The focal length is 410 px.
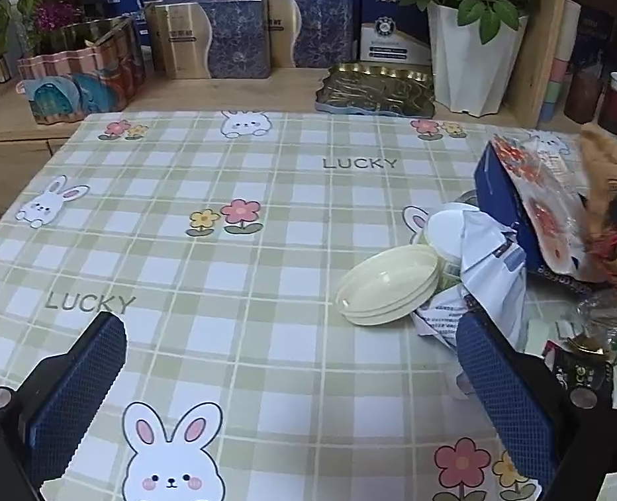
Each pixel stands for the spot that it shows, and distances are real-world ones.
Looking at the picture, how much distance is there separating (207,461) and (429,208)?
331 millimetres

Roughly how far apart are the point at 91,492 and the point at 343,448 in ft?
0.591

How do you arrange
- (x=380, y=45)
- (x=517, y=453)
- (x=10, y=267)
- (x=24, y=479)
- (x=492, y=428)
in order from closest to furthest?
(x=24, y=479) → (x=517, y=453) → (x=492, y=428) → (x=10, y=267) → (x=380, y=45)

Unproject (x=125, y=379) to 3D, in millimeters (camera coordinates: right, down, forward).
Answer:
(-140, 105, 286)

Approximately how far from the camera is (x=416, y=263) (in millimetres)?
330

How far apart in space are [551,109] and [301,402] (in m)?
0.672

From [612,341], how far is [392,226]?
248 millimetres

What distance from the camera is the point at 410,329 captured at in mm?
326

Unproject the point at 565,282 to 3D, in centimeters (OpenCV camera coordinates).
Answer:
(21.2, 3.3, 28.8)

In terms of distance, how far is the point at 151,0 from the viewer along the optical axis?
679 millimetres

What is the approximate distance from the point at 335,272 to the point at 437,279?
3.80 inches

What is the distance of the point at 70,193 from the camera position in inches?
17.50

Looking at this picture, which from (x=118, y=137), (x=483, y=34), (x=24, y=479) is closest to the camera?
(x=24, y=479)

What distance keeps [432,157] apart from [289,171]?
18.8 centimetres

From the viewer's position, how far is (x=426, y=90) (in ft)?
2.316

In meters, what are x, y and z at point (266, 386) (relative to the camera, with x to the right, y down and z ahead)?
(-0.030, 0.102, 0.291)

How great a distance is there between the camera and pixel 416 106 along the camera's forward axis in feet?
2.154

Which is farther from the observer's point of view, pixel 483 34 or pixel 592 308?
pixel 483 34

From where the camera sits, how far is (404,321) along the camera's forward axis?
332 mm

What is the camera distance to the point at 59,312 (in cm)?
32.3

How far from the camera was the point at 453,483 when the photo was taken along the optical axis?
0.771ft

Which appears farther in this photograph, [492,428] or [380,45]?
[380,45]
